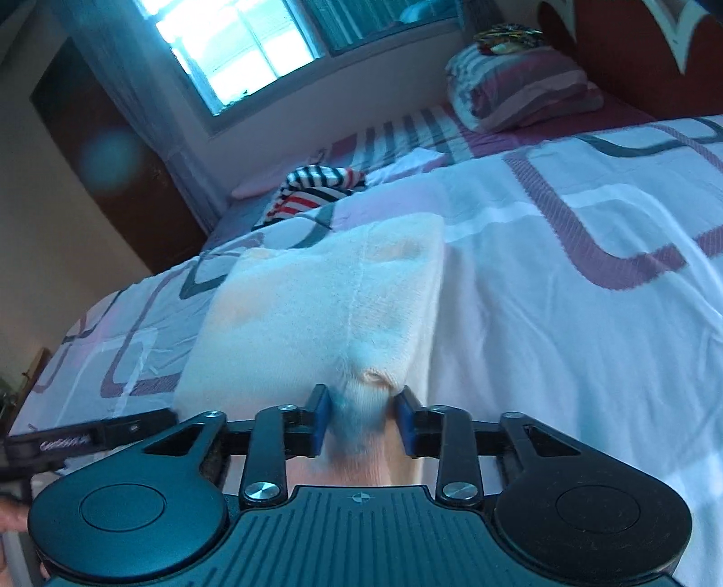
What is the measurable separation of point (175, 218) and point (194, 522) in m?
2.485

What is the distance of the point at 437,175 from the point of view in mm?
347

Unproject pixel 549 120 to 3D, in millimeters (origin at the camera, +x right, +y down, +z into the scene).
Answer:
(651, -661, 883)

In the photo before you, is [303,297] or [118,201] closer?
[303,297]

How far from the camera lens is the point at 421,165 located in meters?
0.909

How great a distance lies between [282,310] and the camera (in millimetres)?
199

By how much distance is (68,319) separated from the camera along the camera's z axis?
1.785m

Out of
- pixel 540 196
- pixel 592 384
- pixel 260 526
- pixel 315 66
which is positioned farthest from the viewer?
pixel 315 66

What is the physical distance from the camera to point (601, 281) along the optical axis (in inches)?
6.76

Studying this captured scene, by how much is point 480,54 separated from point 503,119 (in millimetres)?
343

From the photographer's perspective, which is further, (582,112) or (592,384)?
(582,112)

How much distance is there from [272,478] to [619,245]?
0.803 ft

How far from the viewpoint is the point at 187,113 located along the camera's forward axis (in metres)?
1.602

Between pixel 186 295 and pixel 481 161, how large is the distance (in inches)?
16.03

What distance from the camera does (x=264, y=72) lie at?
5.221 feet

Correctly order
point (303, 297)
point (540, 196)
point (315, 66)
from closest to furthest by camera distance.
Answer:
point (303, 297)
point (540, 196)
point (315, 66)

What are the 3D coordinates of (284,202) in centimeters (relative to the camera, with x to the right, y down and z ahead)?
(-20.8, -30.5, 87.8)

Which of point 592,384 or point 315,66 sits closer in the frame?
point 592,384

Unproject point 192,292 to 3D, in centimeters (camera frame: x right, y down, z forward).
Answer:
(-22.5, -2.8, 41.5)

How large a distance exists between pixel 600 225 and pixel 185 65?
7.465 feet

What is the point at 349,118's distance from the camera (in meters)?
1.608

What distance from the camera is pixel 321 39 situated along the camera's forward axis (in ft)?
4.411

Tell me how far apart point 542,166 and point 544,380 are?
9.34 inches
